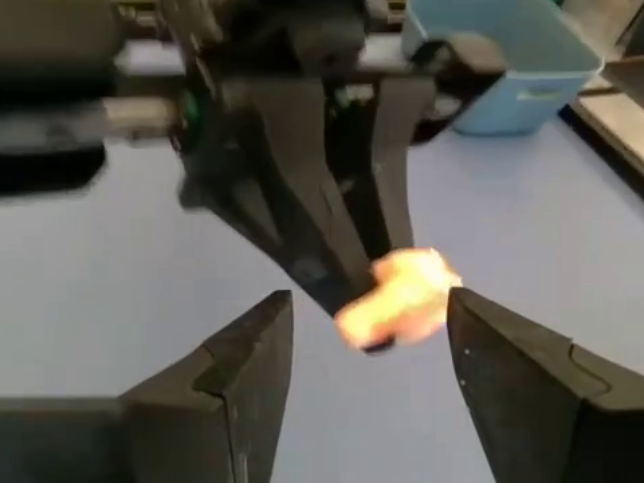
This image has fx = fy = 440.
> Need depth of the spot at pixel x=548, y=342 from the camera.
[A] 13.9 centimeters
[B] 7.5 centimeters
[C] 4.0 centimeters
[D] 2.2 centimeters
[B] 7.5 centimeters
> How far into the scene is the spot at pixel x=530, y=103, counting from the camera?
[A] 40.6 centimeters
[B] 28.0 centimeters
[C] 58.7 centimeters
[A] 40.6 centimeters
> Please tell me the depth of the spot at pixel x=501, y=183 as seen from the camera.
[A] 155.0 centimeters
[B] 40.0 centimeters
[C] 305.2 centimeters
[D] 78.7 centimeters
[B] 40.0 centimeters
> The spot at pixel x=554, y=157 further away than the spot at pixel x=635, y=340?
[A] Yes
[B] No
[A] Yes
> How distant is the spot at pixel x=635, y=340 from the spot at pixel x=501, y=183?
[A] 11.3 centimeters
[B] 16.6 centimeters
[B] 16.6 centimeters
